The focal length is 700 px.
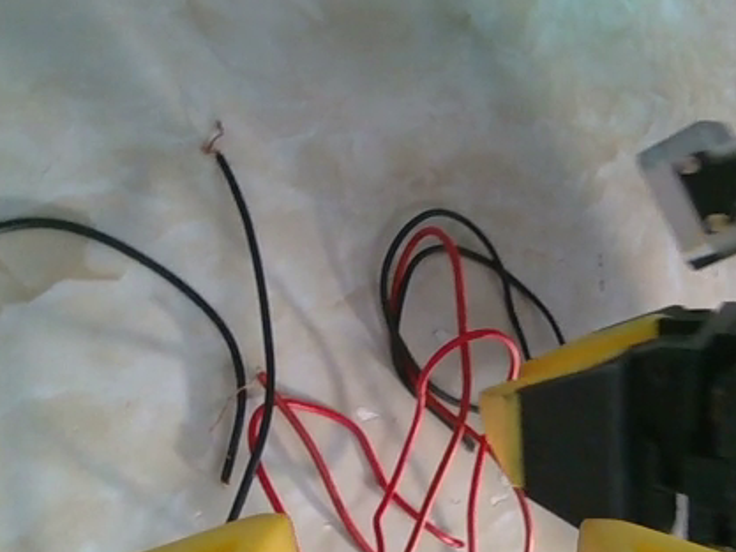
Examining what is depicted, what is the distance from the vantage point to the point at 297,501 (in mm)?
252

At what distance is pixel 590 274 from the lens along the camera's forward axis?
1.186ft

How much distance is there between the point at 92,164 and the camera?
0.232m

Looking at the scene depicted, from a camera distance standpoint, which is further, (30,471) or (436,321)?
(436,321)

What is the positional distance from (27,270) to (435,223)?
0.162m

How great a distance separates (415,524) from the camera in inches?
10.71

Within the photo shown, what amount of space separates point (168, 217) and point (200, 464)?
84mm

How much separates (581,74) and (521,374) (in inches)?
7.50

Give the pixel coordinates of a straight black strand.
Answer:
(265, 313)

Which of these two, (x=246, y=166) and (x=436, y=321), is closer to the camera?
(x=246, y=166)

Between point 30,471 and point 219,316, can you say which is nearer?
point 30,471

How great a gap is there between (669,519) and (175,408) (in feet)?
0.524

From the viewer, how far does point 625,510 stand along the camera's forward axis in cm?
19.9

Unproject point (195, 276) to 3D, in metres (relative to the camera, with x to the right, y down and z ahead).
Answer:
(-0.059, 0.000, 0.245)

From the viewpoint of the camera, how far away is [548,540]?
31.8 centimetres

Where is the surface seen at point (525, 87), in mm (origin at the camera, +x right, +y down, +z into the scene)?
(81, -97, 354)

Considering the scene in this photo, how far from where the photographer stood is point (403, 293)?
0.287m

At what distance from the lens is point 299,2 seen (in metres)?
0.285
